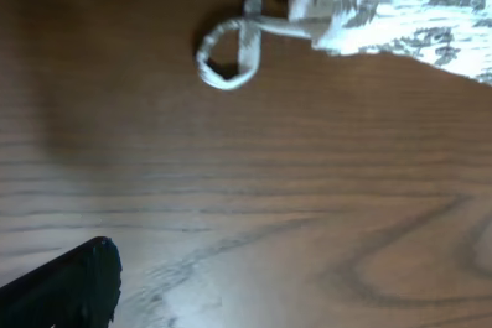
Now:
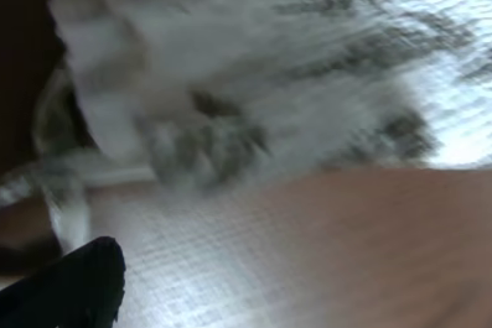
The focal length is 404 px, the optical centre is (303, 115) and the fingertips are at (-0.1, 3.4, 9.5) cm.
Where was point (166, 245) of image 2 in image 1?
[293, 90]
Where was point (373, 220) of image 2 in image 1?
[403, 125]
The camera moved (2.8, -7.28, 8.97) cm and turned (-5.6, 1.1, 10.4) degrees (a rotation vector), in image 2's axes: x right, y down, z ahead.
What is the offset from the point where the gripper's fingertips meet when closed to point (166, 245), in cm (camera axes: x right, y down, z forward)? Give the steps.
Match in image 1: (293, 90)
Lens distortion: small
Corrected for the turn = (293, 90) rotated by (5.6, -1.1, -10.4) degrees = (277, 53)
Disparity in y = 53 - 245 = -192 px
Pixels from centre = 53 - 115 = -62 px
Depth = (focal length * move down - pixels from centre * move ahead) / disparity = (404 * (-7.28) - (-62) * 8.97) / (-192) = (-2941.12 - (-556.14)) / (-192) = -2384.98 / (-192) = 12.4 cm
Right of the camera = (x - centre x) * depth / focal length = (166 - 303) * 12.4 / 404 = -4.2 cm
Down from the camera = (y - centre y) * depth / focal length = (245 - 115) * 12.4 / 404 = 4.0 cm
From the fingertips = (right, down, depth) - fingertips = (-4.2, 4.0, 12.4) - (-0.1, 3.4, 9.5) = (-4.1, 0.6, 2.9) cm
Is that point where the fingertips would close? no
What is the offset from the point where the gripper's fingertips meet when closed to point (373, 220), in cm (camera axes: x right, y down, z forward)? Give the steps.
Match in image 1: (403, 125)
Lens distortion: small
Corrected for the turn = (403, 125) rotated by (5.6, -1.1, -10.4) degrees = (392, 68)
Disparity in y = 68 - 220 = -152 px
Pixels from centre = 68 - 115 = -47 px
Depth = (focal length * move down - pixels from centre * move ahead) / disparity = (404 * (-7.28) - (-47) * 8.97) / (-152) = (-2941.12 - (-421.59)) / (-152) = -2519.53 / (-152) = 16.6 cm
Right of the camera = (x - centre x) * depth / focal length = (373 - 303) * 16.6 / 404 = 2.9 cm
Down from the camera = (y - centre y) * depth / focal length = (220 - 115) * 16.6 / 404 = 4.3 cm
From the fingertips = (right, down, depth) - fingertips = (2.9, 4.3, 16.6) - (-0.1, 3.4, 9.5) = (3.0, 0.9, 7.1) cm
Is that point where the fingertips would close? no
